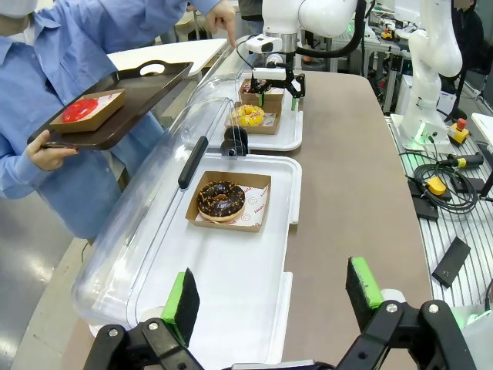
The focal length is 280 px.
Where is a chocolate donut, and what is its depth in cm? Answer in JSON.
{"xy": [221, 198], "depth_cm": 54.3}
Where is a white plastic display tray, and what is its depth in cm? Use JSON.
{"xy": [236, 266], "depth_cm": 45.4}
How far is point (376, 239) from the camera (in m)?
0.507
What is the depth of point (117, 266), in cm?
45.1
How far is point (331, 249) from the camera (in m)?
0.499
